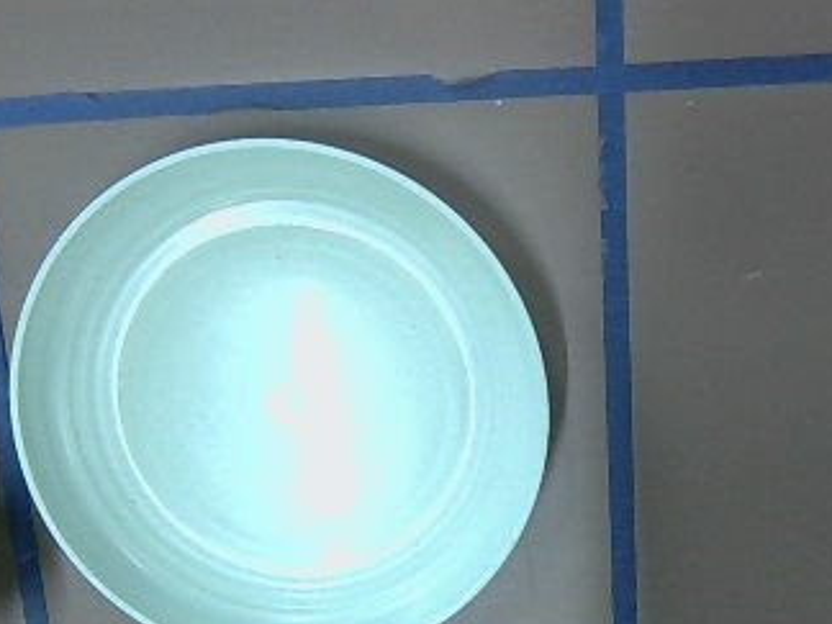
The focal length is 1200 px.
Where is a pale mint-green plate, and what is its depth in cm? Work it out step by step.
Pixel: (281, 386)
Edges: (11, 401), (545, 401)
Apparent size = 545 - 11 = 534 px
Actual size ≈ 19.5 cm
Distance from the camera = focal length × actual size / apparent size = 1200 × 19.5 / 534 = 43.8 cm
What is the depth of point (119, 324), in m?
0.445
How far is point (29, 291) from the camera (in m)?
0.426
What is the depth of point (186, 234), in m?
0.435
